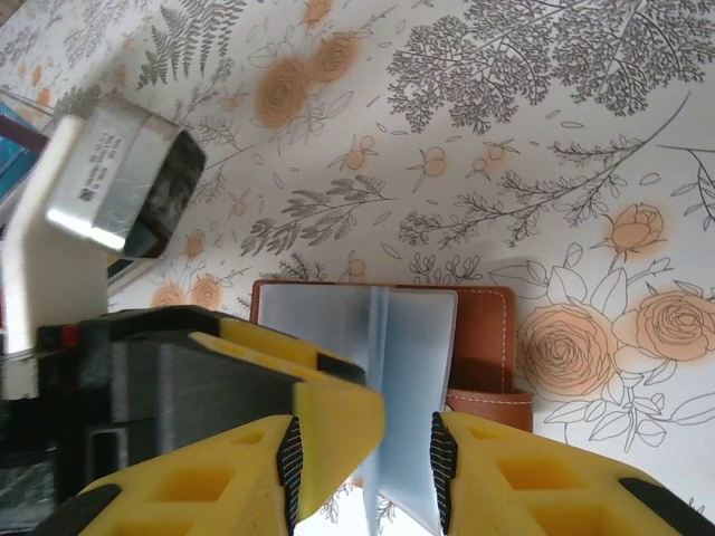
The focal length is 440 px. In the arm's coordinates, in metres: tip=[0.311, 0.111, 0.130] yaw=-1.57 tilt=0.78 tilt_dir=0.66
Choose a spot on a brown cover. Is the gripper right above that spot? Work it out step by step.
Brown cover: pixel (483, 391)
Going straight down, the gripper lands at: (493, 384)
Offset right in the image ~ -0.004 m
Offset up in the image ~ -0.003 m
Image right, in the arm's axes = (cos(yaw), sin(yaw)) = (cos(-1.57), sin(-1.57)) = (0.001, -1.000)
Image up, in the arm's axes = (-sin(yaw), cos(yaw)) = (1.000, 0.001)
Move = offset right * image right + offset up * image up = -0.004 * (0.001, -1.000) + (-0.003) * (1.000, 0.001) = (-0.003, 0.004) m
New position = tip + move = (0.311, 0.111) + (-0.003, 0.004) = (0.308, 0.115) m
Length of the move = sqrt((-0.003)**2 + 0.004**2) = 0.005 m
Lined up (within 0.02 m)? 0.005 < 0.02, so yes
